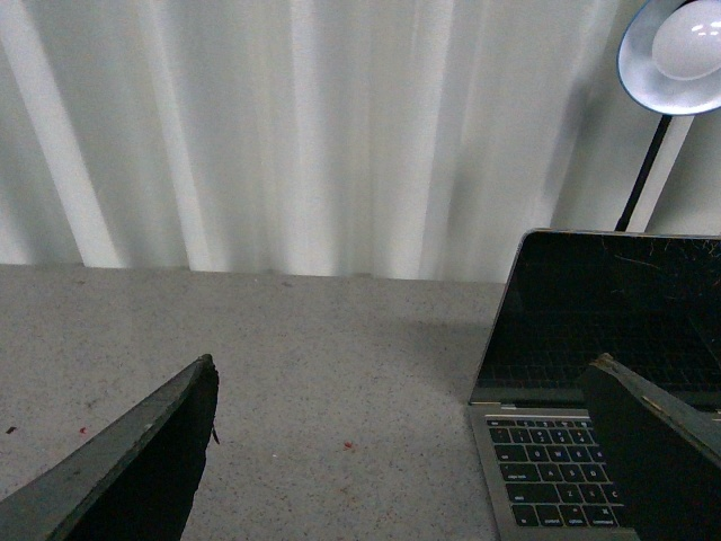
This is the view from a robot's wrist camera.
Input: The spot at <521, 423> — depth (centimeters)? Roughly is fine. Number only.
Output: 43
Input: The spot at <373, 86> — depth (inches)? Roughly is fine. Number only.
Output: 21
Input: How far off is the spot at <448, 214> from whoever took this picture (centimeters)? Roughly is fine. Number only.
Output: 62
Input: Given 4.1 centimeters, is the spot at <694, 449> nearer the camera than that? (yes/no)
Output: no
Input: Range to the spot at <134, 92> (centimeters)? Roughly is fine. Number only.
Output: 54
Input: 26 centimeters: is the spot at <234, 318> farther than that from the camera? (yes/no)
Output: yes
